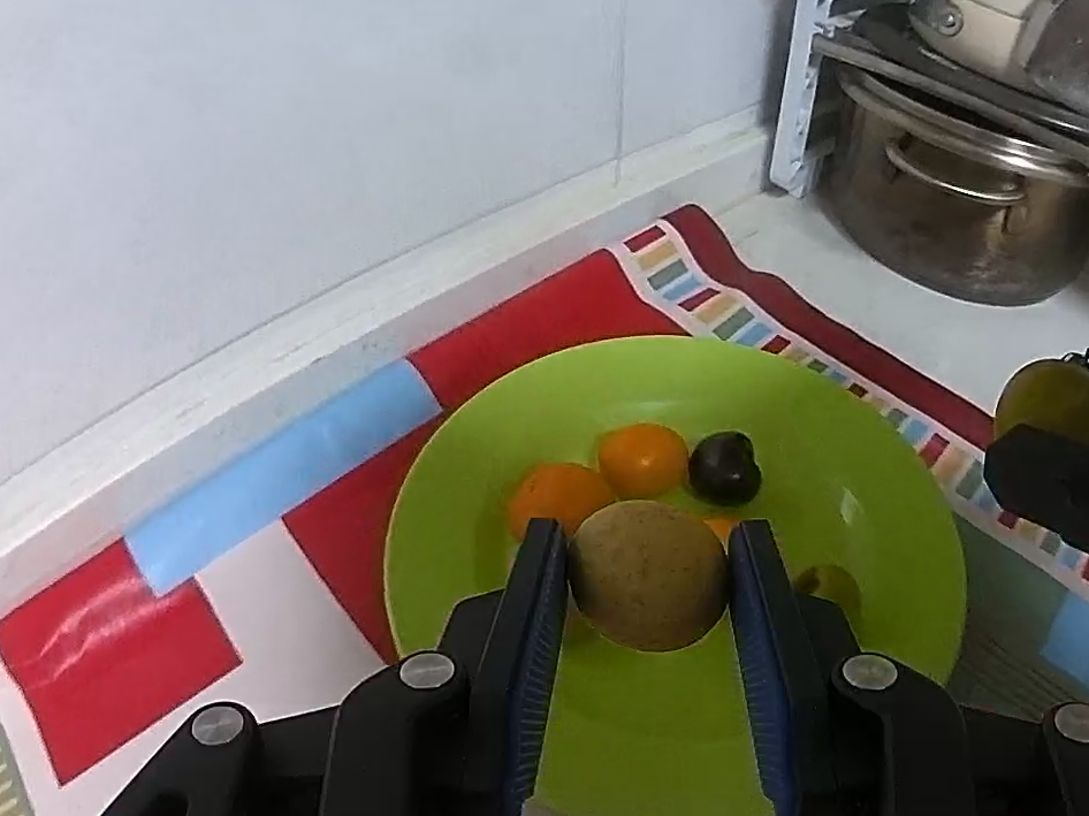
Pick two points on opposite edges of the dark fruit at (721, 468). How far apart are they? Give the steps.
Real span ≈ 2.8 cm
Edge pixels: (688, 468), (759, 468)
Apparent span = 759 - 688 = 71 px
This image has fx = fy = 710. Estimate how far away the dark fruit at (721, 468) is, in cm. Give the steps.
Distance from the camera = focal length × real span / apparent span = 710 × 2.8 / 71 = 28.0 cm
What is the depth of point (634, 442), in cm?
27.0
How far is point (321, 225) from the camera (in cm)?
26.6
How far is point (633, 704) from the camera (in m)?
0.217
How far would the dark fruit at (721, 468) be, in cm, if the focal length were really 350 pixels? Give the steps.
Distance from the camera = focal length × real span / apparent span = 350 × 2.8 / 71 = 13.8 cm
